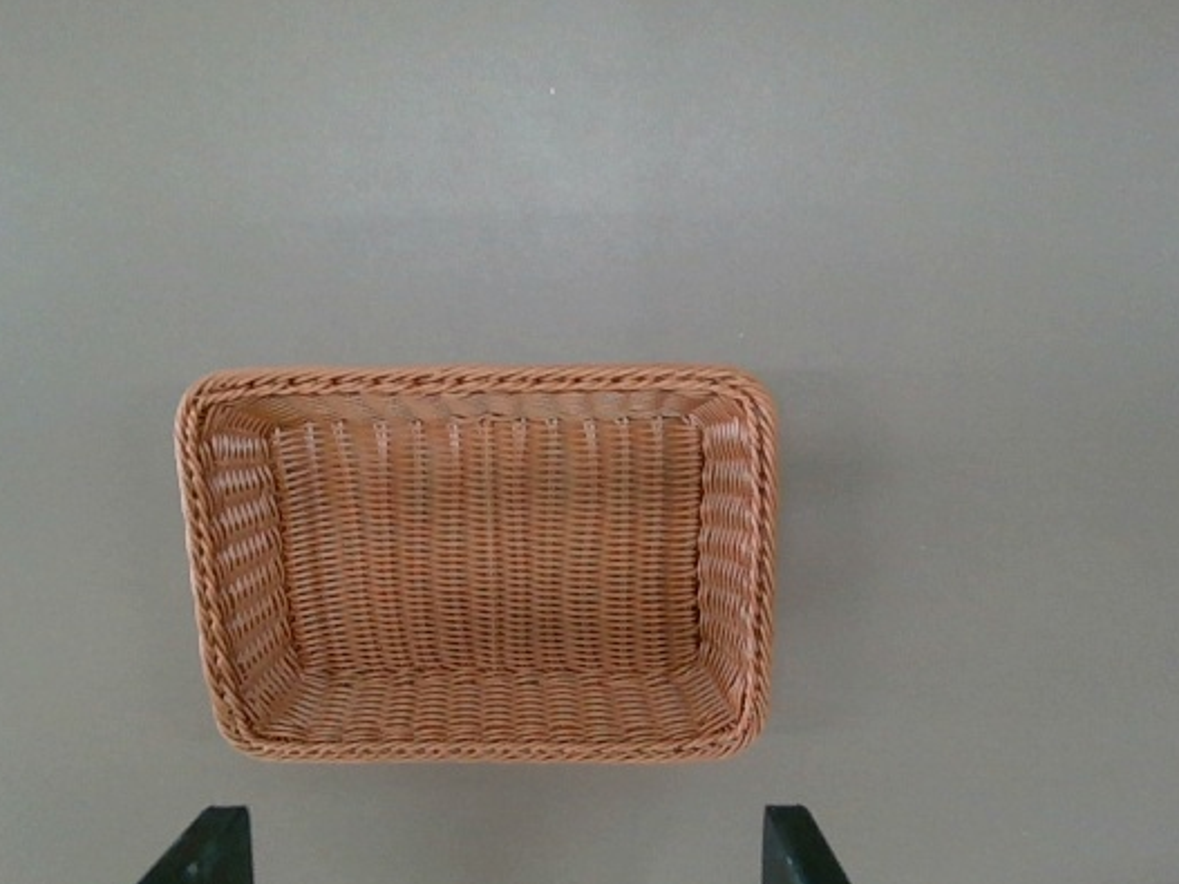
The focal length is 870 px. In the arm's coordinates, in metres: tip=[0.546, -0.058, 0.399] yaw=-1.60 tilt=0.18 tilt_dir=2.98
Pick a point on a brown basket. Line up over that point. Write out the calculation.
Brown basket: at (455, 565)
Spot straight below the gripper: (561, 433)
Error right in the image ~ -0.071 m
Error up in the image ~ -0.085 m
Image right, in the arm's axes = (cos(yaw), sin(yaw)) = (cos(-1.60), sin(-1.60)) = (-0.029, -1.000)
Image up, in the arm's axes = (-sin(yaw), cos(yaw)) = (1.000, -0.029)
Move = error right * image right + error up * image up = -0.071 * (-0.029, -1.000) + (-0.085) * (1.000, -0.029) = (-0.083, 0.073) m
Target = tip + move = (0.546, -0.058) + (-0.083, 0.073) = (0.463, 0.015) m
Distance to move = sqrt((-0.083)**2 + 0.073**2) = 0.111 m
Already lined up (within 0.02 m)? 0.111 >= 0.02, so no
